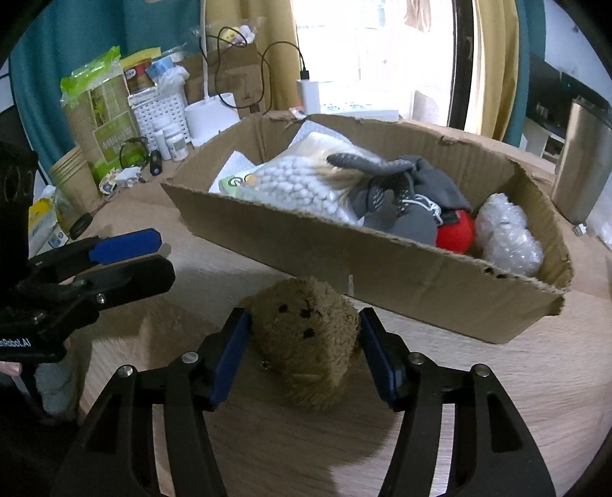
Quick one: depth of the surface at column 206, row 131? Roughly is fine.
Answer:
0.35 meters
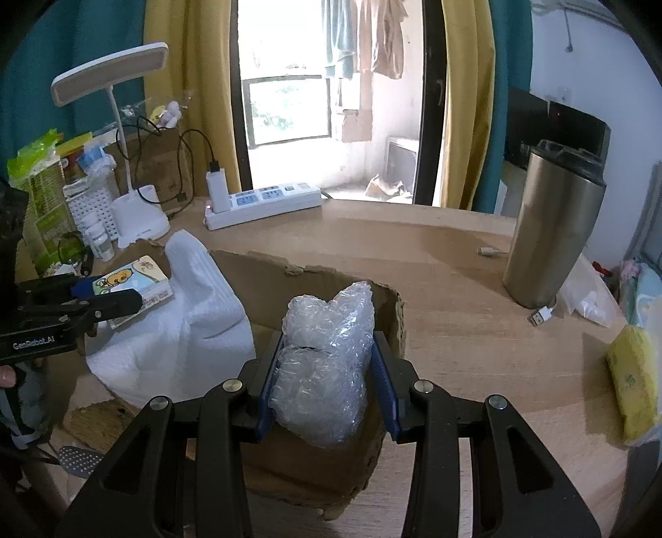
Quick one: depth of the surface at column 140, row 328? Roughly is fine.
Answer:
0.14 meters
